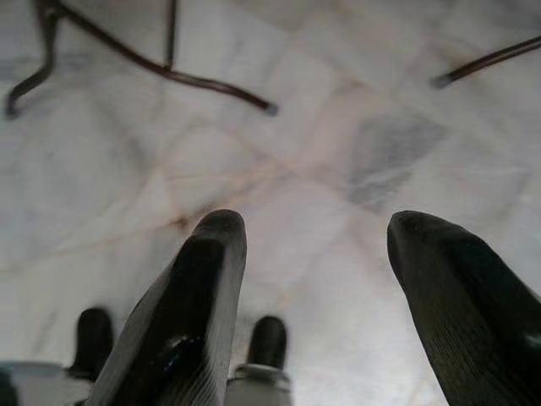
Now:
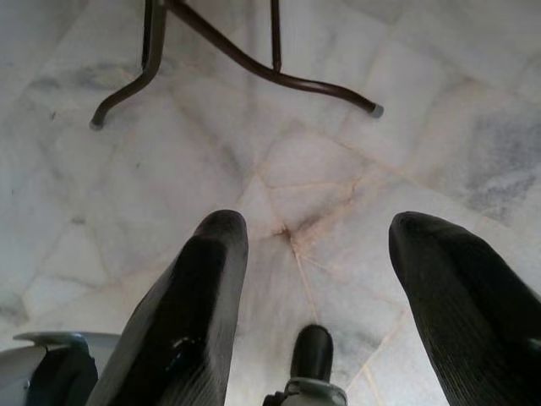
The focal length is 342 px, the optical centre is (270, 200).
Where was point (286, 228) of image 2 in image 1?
[183, 217]
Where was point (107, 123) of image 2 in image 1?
[21, 115]
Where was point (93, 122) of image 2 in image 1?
[6, 112]
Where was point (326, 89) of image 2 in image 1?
[218, 87]
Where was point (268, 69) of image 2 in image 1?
[159, 66]
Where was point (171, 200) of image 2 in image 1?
[77, 190]
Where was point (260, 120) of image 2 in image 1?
[167, 116]
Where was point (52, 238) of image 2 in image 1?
out of view
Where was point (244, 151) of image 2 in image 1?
[150, 145]
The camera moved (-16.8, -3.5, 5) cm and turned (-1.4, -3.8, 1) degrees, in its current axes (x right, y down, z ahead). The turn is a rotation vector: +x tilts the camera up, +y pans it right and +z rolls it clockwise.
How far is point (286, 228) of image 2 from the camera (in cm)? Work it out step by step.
Match in image 1: (183, 217)
Lens distortion: small
Corrected for the turn = (183, 217) rotated by (1.4, 3.8, -1) degrees = (207, 210)
Shift in x = 207 − 286 = -79 px
Pixels from centre = 207 − 270 = -63 px
Depth = (focal length × move right − pixels from centre × move ahead) ÷ shift = (342 × (-16.8) − (-63) × 5) ÷ (-79) = (-5745.6 − (-315)) ÷ (-79) = -5430.6 ÷ (-79) = 68.7 cm
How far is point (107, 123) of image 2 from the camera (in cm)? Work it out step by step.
Match in image 1: (21, 115)
Lens distortion: small
Corrected for the turn = (21, 115) rotated by (1.4, 3.8, -1) degrees = (51, 114)
Shift in x = 51 − 107 = -56 px
Pixels from centre = 51 − 270 = -219 px
Depth = (focal length × move right − pixels from centre × move ahead) ÷ shift = (342 × (-16.8) − (-219) × 5) ÷ (-56) = (-5745.6 − (-1095)) ÷ (-56) = -4650.6 ÷ (-56) = 83.0 cm
